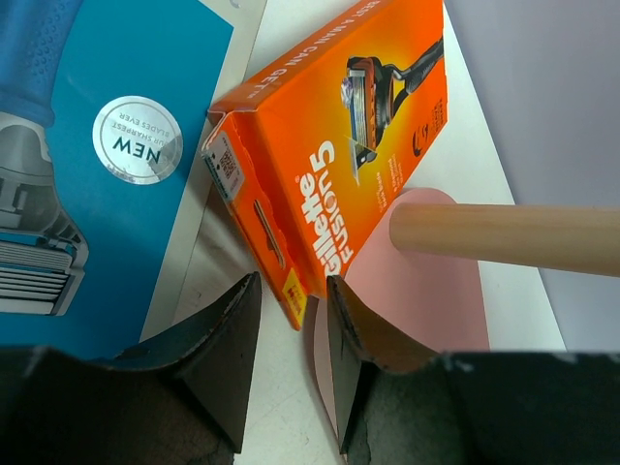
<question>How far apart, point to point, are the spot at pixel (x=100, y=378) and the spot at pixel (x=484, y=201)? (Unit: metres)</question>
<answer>0.399 metres</answer>
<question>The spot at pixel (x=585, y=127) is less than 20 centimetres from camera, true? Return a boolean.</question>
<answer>false</answer>
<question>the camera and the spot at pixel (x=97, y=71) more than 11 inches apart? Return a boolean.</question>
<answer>false</answer>
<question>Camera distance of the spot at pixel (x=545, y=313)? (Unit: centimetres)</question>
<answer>56.4 centimetres</answer>
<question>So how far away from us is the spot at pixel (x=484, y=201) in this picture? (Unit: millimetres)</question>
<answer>382 millimetres</answer>
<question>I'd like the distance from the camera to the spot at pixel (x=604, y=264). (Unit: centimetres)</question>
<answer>15.3 centimetres</answer>
